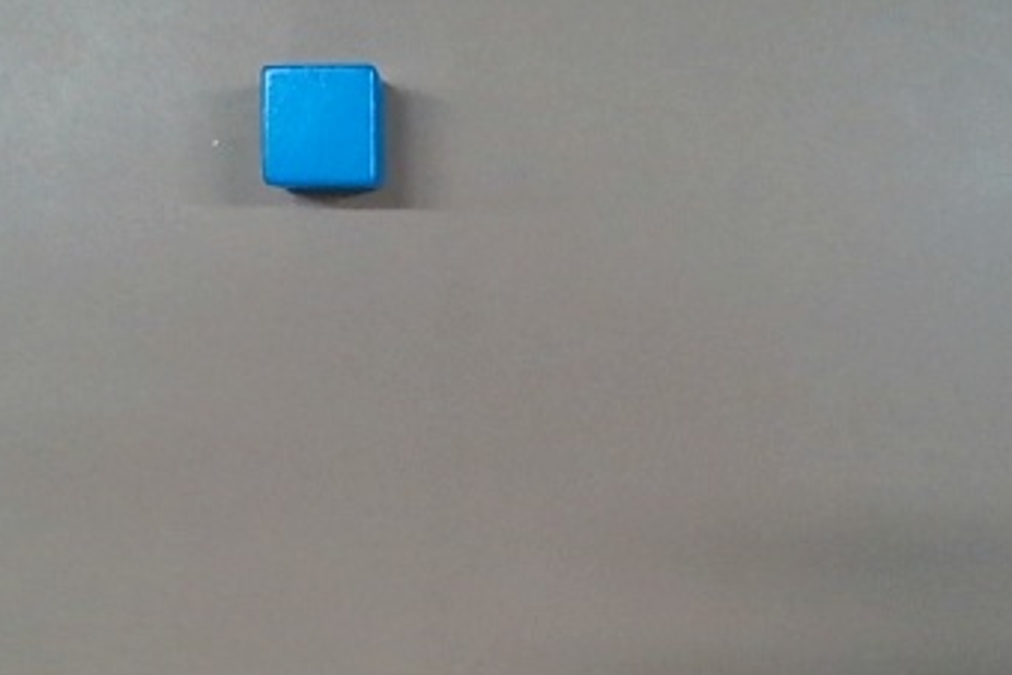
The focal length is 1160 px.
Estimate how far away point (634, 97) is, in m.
0.527
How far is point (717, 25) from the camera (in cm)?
52.0
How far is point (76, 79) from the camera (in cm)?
53.7
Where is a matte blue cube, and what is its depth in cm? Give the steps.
Position in the image: (320, 106)
Endpoints: (322, 67), (322, 192)
Size in pixels = 192 − 67 = 125 px
Real size ≈ 5.2 cm
Depth = focal length × real size ÷ size in pixels = 1160 × 5.2 ÷ 125 = 48.3 cm
